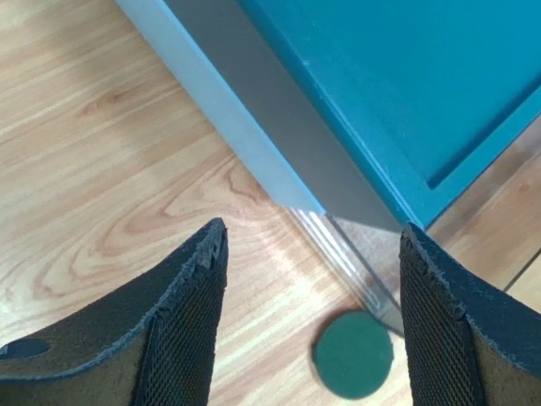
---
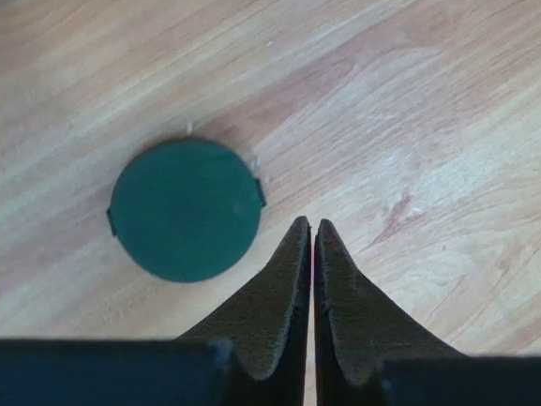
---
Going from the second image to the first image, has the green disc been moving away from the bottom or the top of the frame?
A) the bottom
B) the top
B
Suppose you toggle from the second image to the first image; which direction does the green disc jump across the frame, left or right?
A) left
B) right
B
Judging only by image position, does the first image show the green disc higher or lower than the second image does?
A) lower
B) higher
A
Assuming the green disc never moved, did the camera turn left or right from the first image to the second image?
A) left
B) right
B
